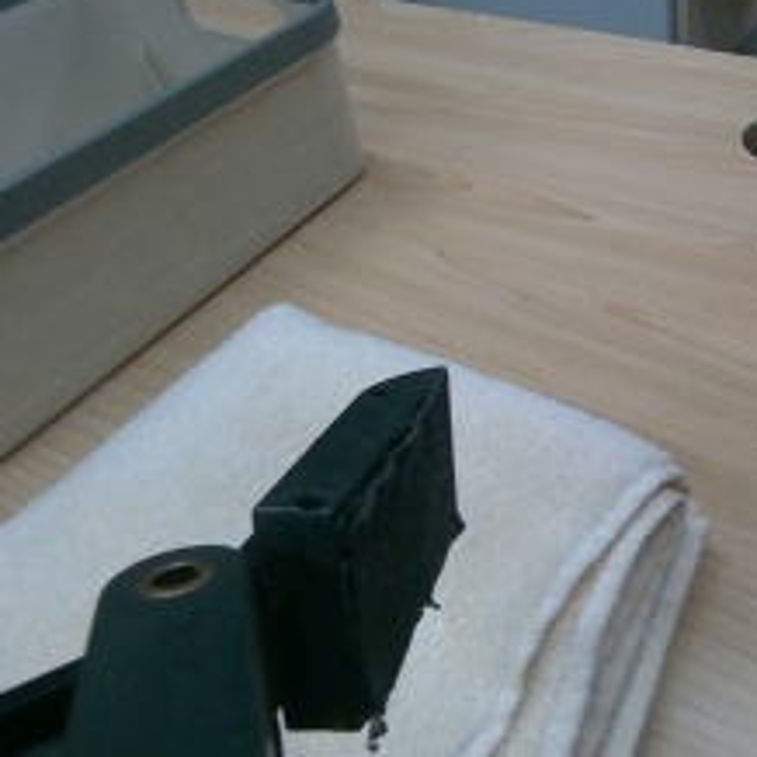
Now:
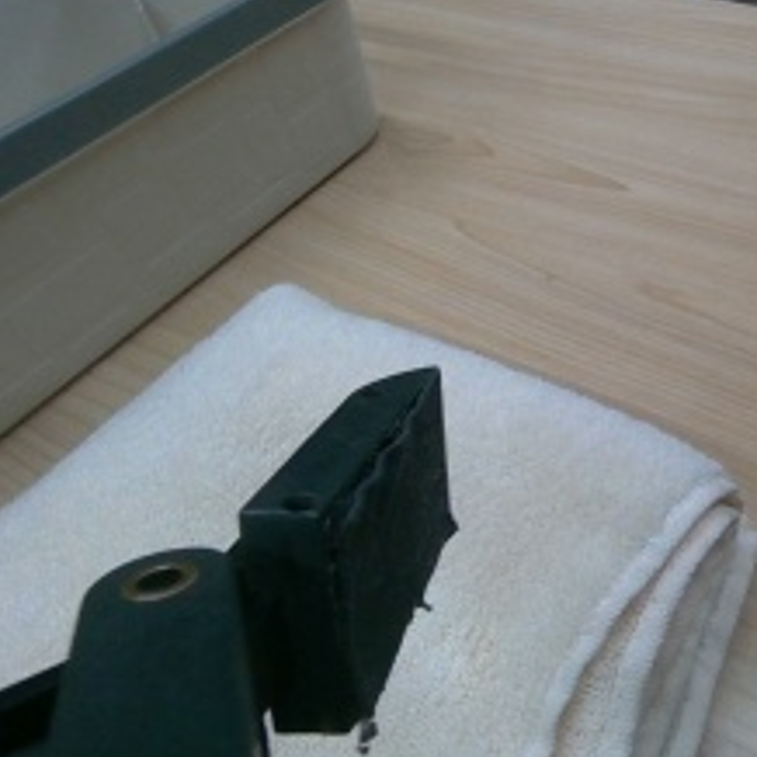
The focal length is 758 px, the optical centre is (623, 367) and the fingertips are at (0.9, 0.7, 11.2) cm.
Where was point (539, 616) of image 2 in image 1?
[510, 583]
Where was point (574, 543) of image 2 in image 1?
[540, 521]
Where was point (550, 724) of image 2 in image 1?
[519, 673]
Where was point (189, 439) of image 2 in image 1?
[200, 437]
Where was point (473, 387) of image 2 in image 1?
[453, 390]
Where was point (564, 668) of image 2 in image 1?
[530, 625]
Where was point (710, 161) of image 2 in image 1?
[671, 193]
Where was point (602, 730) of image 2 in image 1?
[564, 679]
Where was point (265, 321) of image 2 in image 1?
[266, 335]
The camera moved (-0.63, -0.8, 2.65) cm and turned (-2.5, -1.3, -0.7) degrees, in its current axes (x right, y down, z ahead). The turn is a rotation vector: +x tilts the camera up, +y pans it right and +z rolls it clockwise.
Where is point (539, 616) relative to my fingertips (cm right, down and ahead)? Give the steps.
Match in image 1: (510, 583)
Lens distortion: small
Without the rotation = (510, 583) rotated by (2.5, 1.3, 0.7) degrees = (526, 546)
Shift in y = 546 − 616 = -70 px
Pixels from centre = 546 − 367 = 179 px
Depth = (focal length × move down − pixels from centre × move ahead) ÷ shift = (758 × (-0.8) − 179 × 2.65) ÷ (-70) = (-606.4 − 474.35) ÷ (-70) = -1080.75 ÷ (-70) = 15.4 cm
Right of the camera = (x − centre x) × depth ÷ focal length = (539 − 623) × 15.4 ÷ 758 = -1.7 cm
Down from the camera = (y − centre y) × depth ÷ focal length = (616 − 367) × 15.4 ÷ 758 = 5.1 cm
Offset = (right, down, depth) − fingertips = (-1.7, 5.1, 15.4) − (0.9, 0.7, 11.2) = (-2.6, 4.4, 4.2) cm
Would closing now pinch that exact spot? no
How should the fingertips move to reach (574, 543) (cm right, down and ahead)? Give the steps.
Match in image 1: (540, 521)
Lens distortion: small
Without the rotation = (540, 521) rotated by (2.5, 1.3, 0.7) degrees = (556, 486)
Shift in y = 486 − 543 = -57 px
Pixels from centre = 486 − 367 = 119 px
Depth = (focal length × move down − pixels from centre × move ahead) ÷ shift = (758 × (-0.8) − 119 × 2.65) ÷ (-57) = (-606.4 − 315.35) ÷ (-57) = -921.75 ÷ (-57) = 16.2 cm
Right of the camera = (x − centre x) × depth ÷ focal length = (574 − 623) × 16.2 ÷ 758 = -1.0 cm
Down from the camera = (y − centre y) × depth ÷ focal length = (543 − 367) × 16.2 ÷ 758 = 3.8 cm
Offset = (right, down, depth) − fingertips = (-1.0, 3.8, 16.2) − (0.9, 0.7, 11.2) = (-1.9, 3.1, 5.0) cm
Would closing now pinch that exact spot? no
